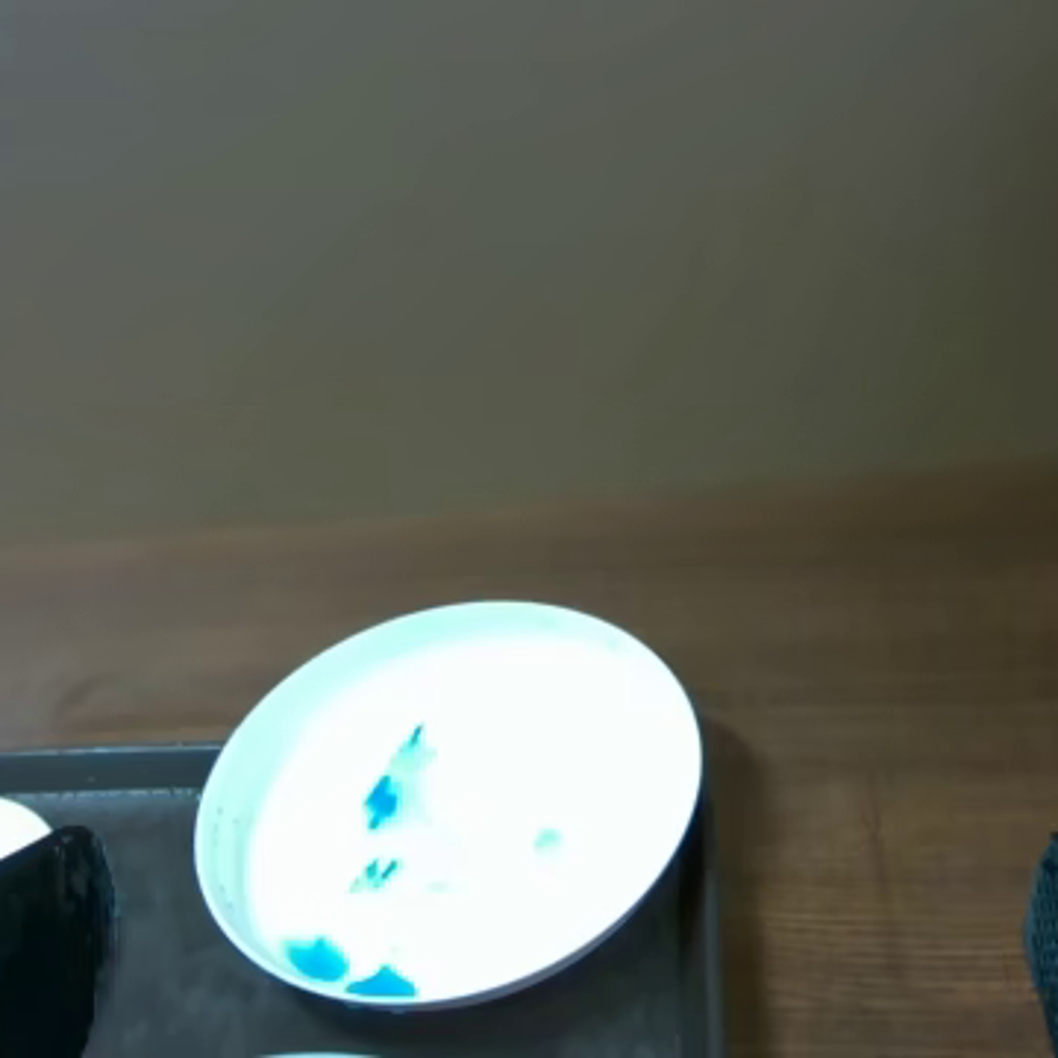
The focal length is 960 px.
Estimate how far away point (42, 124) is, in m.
0.551
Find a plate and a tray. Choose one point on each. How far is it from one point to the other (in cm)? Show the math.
Plate: at (456, 777), depth ≈ 36.4 cm
Tray: at (198, 1003), depth ≈ 30.2 cm
Difference in the image plane ≈ 9.4 cm
Depth difference = 36.4 − 30.2 = 6.2 cm
Straight-line distance = √(difference in the image plane² + depth difference²) = √(9.4² + 6.2²) = 11.3 cm
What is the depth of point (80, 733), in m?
0.456
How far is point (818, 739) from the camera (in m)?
0.384
